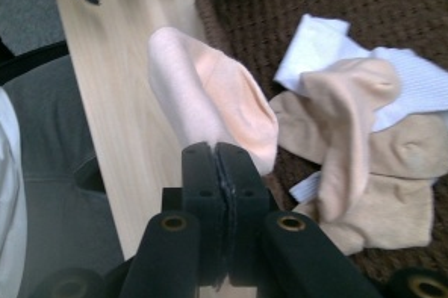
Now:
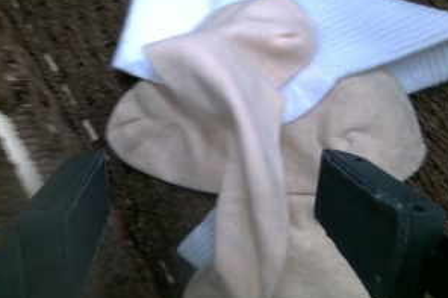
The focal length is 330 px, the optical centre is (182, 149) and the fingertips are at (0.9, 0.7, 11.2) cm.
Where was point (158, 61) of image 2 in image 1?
[308, 82]
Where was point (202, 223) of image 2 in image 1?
[307, 178]
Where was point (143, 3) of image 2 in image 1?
[297, 47]
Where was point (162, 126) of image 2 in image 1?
[294, 119]
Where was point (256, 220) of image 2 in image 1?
[351, 173]
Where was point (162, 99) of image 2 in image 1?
[298, 103]
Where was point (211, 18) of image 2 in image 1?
[339, 65]
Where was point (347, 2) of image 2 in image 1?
[424, 71]
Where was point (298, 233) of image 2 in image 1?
[366, 195]
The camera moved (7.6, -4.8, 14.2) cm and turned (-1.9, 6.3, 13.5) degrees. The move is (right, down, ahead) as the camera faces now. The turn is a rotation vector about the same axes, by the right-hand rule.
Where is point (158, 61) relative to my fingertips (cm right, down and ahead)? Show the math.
Match in image 1: (308, 82)
Lens distortion: small
Corrected for the turn = (308, 82) rotated by (1.9, -6.3, -13.5) degrees = (249, 50)
Parallax in x = 249 − 158 = 91 px
Pixels from centre = 249 − 182 = 67 px
Depth = (focal length × move right − pixels from centre × move ahead) / parallax = (330 × 7.6 − 67 × 14.2) / 91 = (2508 − 951.4) / 91 = 1556.6 / 91 = 17.1 cm
Right of the camera = (x − centre x) × depth / focal length = (158 − 182) × 17.1 / 330 = -1.2 cm
Down from the camera = (y − centre y) × depth / focal length = (61 − 149) × 17.1 / 330 = -4.6 cm
From the fingertips = (right, down, depth) − fingertips = (-1.2, -4.6, 17.1) − (0.9, 0.7, 11.2) = (-2.1, -5.3, 5.9) cm
Between the fingers? no
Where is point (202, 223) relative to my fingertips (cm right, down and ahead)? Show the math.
Match in image 1: (307, 178)
Lens distortion: small
Corrected for the turn = (307, 178) rotated by (1.9, -6.3, -13.5) degrees = (269, 142)
Parallax in y = 142 − 223 = -81 px
Pixels from centre = 142 − 149 = -7 px
Depth = (focal length × move down − pixels from centre × move ahead) / parallax = (330 × (-4.8) − (-7) × 14.2) / (-81) = (-1584 − (-99.4)) / (-81) = -1484.6 / (-81) = 18.3 cm
Right of the camera = (x − centre x) × depth / focal length = (202 − 182) × 18.3 / 330 = 1.1 cm
Down from the camera = (y − centre y) × depth / focal length = (223 − 149) × 18.3 / 330 = 4.1 cm
From the fingertips = (right, down, depth) − fingertips = (1.1, 4.1, 18.3) − (0.9, 0.7, 11.2) = (0.2, 3.4, 7.1) cm
Between the fingers? no
